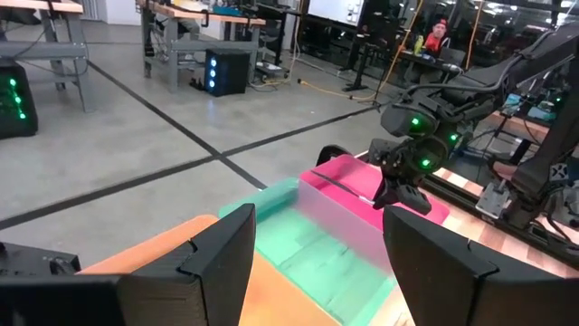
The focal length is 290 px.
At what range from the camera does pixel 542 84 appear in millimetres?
1708

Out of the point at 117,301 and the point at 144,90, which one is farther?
the point at 144,90

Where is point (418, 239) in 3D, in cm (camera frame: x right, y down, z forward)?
(3.5, 2.0, 8.1)

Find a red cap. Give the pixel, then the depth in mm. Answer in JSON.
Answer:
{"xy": [442, 22], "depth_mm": 3435}

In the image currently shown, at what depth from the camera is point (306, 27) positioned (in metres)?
5.304

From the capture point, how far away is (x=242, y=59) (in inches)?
125.80

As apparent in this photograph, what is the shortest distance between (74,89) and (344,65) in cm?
402.4

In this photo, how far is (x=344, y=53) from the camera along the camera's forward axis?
16.880ft

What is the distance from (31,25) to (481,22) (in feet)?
17.854

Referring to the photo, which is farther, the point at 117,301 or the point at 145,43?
the point at 145,43

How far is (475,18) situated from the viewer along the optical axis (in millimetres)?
3456

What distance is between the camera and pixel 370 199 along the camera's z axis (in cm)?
64.7

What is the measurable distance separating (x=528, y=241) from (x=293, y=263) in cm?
53.1

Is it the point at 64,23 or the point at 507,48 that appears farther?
the point at 507,48

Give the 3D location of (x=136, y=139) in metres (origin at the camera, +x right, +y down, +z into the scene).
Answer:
(-1.172, -0.200, 2.183)

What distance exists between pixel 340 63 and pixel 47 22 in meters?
4.196

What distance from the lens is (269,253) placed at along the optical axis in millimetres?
464

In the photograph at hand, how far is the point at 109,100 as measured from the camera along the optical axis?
2.641 m
